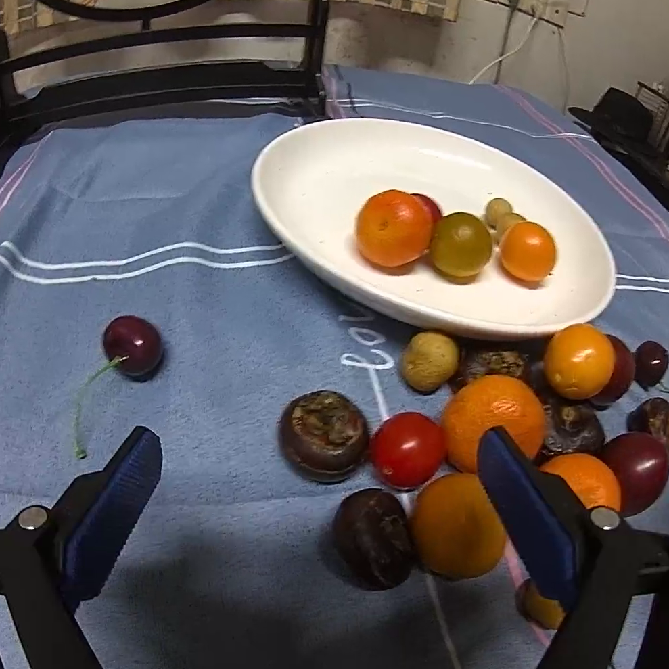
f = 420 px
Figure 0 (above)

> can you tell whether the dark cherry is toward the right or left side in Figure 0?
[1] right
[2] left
2
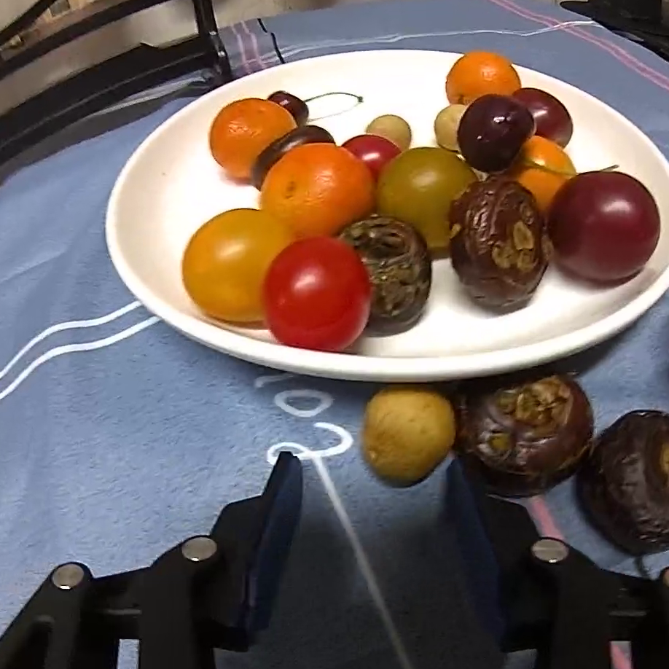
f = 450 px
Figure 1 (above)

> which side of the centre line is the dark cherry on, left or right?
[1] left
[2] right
2
